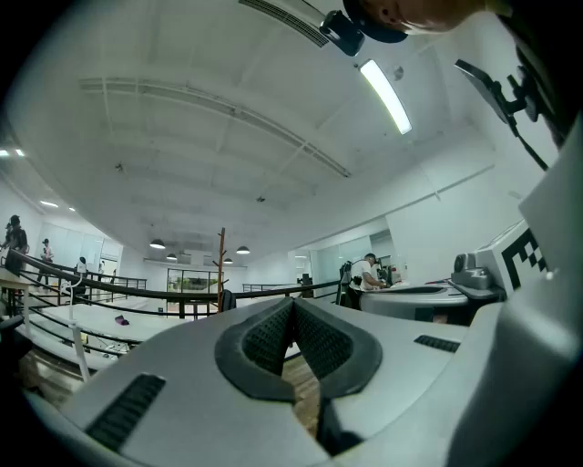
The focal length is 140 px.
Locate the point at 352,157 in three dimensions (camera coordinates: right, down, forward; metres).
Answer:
(1.363, -1.605, 2.697)

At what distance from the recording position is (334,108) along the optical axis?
66.21 inches

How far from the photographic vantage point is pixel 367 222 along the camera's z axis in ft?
9.116

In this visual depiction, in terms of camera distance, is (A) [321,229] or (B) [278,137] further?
(A) [321,229]

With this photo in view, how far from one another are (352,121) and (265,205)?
356.7cm

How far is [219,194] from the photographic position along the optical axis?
3.851 meters

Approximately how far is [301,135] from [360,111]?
107.8 cm

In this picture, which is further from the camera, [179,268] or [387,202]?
[179,268]

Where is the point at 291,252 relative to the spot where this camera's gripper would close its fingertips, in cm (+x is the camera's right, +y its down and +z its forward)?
(-1.7, 80.0, 511.0)

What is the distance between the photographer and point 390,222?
7.726 ft

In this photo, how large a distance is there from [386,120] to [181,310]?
4.066m

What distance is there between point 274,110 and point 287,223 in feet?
11.961

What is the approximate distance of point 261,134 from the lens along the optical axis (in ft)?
7.346

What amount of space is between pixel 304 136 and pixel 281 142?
1.748ft

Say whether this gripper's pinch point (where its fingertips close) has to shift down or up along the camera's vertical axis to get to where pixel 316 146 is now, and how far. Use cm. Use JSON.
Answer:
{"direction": "up", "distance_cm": 163.6}

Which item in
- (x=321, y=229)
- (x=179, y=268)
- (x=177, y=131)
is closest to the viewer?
(x=177, y=131)

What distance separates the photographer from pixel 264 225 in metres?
6.156

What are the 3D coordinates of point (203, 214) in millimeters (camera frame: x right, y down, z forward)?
(-3339, -576, 4729)

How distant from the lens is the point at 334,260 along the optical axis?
17.670 feet

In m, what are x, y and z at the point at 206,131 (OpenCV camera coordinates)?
(-1.558, -1.802, 1.977)

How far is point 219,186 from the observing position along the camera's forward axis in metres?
3.506

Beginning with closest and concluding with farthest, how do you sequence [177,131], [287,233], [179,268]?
[177,131] < [287,233] < [179,268]

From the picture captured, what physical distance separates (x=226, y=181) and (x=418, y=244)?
448.7 centimetres

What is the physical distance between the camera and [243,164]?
2918 millimetres

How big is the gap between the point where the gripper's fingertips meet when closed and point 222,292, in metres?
1.330

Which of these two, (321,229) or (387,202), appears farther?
(321,229)

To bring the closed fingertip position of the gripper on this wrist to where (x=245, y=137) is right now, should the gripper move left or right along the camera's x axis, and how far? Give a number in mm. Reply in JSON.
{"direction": "left", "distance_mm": 875}
